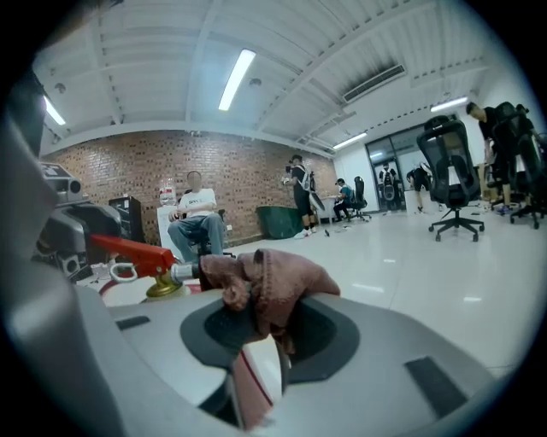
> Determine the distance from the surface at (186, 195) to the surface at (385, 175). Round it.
roughly 4.8 m
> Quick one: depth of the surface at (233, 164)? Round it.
About 2.6 m.
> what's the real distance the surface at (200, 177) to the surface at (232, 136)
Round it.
About 1.6 m apart.
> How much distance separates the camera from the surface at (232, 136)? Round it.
Its depth is about 2.6 m.
